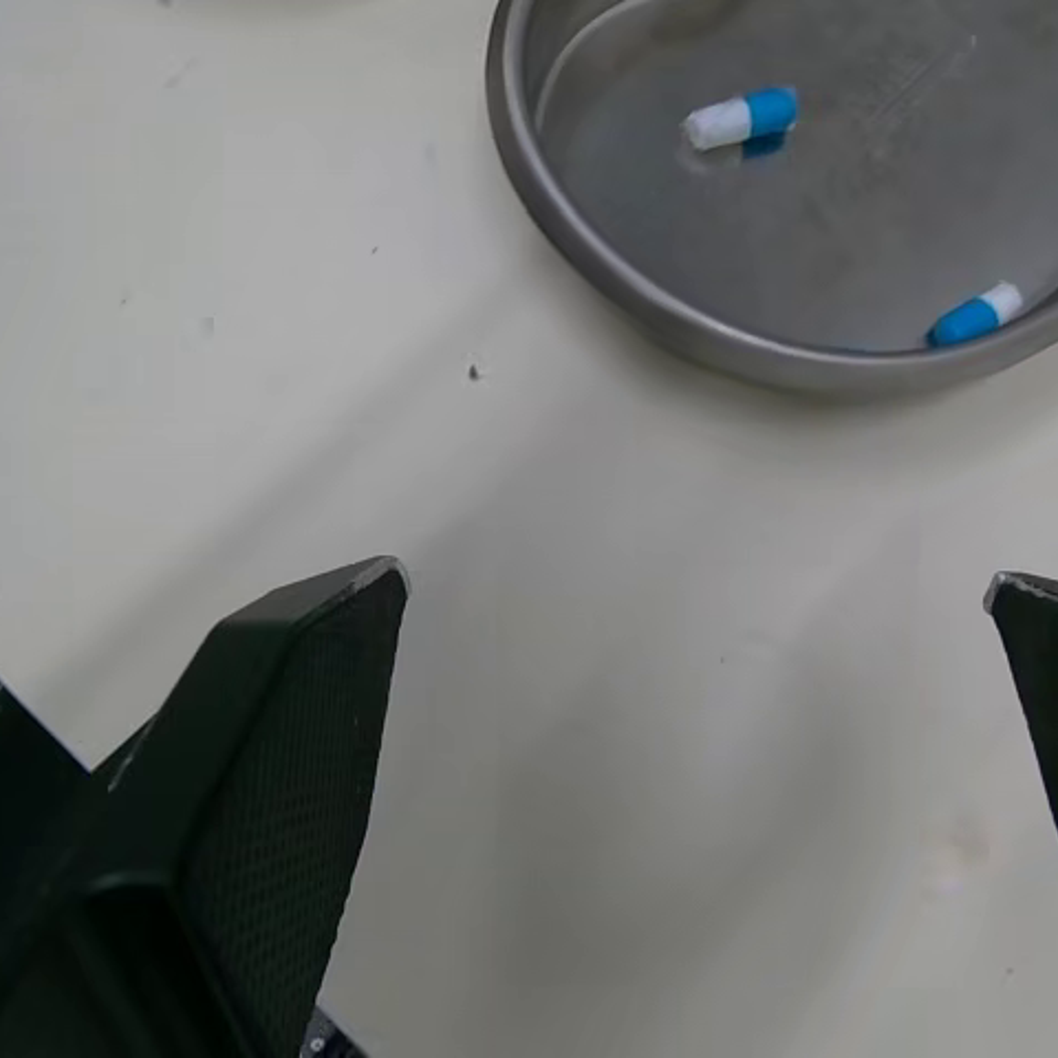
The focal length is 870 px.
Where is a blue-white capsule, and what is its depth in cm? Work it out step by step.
Position in the image: (765, 111)
Edge pixels: (685, 133), (796, 105)
Apparent span = √((796 - 685)² + (133 - 105)²) = 114 px
Physical span ≈ 2.2 cm
Depth = focal length × physical span / apparent span = 870 × 2.2 / 114 = 16.8 cm
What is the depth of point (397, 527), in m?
0.149
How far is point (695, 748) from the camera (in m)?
0.142
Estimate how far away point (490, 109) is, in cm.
14.0
